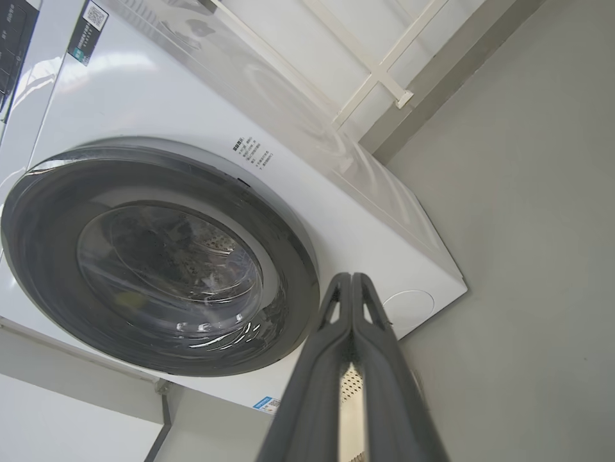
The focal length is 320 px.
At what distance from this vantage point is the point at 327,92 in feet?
3.41

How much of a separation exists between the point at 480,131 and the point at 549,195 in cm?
32.2

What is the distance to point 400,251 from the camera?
47.1 cm

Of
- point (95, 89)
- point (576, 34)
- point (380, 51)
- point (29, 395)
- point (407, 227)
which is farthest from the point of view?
point (29, 395)

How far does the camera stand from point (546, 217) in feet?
1.56

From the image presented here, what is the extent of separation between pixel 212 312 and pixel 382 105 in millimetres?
848

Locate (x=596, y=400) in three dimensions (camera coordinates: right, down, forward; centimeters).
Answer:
(32.1, 19.0, 31.0)

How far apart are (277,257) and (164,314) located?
11.17 inches

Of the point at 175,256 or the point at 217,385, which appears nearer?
the point at 175,256

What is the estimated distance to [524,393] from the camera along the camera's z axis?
0.38 meters

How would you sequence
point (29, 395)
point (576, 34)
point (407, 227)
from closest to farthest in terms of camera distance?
1. point (407, 227)
2. point (576, 34)
3. point (29, 395)

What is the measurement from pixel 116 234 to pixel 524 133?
30.59 inches

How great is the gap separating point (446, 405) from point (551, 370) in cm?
16.9

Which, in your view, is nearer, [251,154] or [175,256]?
[251,154]

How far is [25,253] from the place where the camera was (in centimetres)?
45.5

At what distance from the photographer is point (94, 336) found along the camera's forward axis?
0.57 meters

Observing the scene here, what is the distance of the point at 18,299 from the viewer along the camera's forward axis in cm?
55.5

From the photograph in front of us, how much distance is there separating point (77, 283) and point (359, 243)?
17.75 inches

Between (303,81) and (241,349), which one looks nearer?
(241,349)

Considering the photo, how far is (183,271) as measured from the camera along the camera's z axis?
54.2cm

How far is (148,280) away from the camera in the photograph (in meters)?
0.56

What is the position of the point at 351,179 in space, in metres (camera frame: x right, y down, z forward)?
(0.068, -0.079, 0.483)

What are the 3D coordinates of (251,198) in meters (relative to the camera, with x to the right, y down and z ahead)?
(-0.067, -0.039, 0.395)
